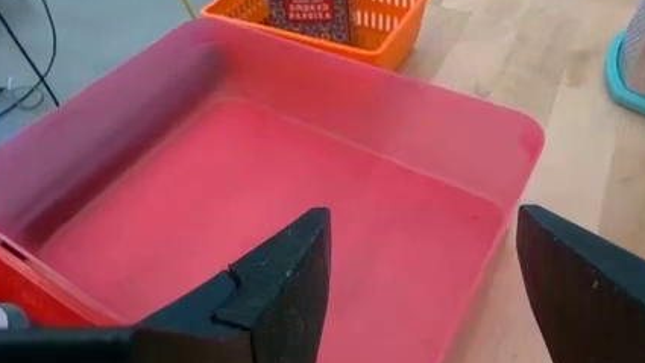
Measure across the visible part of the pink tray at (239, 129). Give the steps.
True size ≈ 25.5 cm
Opposite edges: (63, 105), (477, 285)
Apparent size = √((477 − 63)² + (285 − 105)²) = 451 px
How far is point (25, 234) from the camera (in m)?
0.277
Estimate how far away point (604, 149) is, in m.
0.327
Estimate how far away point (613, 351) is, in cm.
7.0
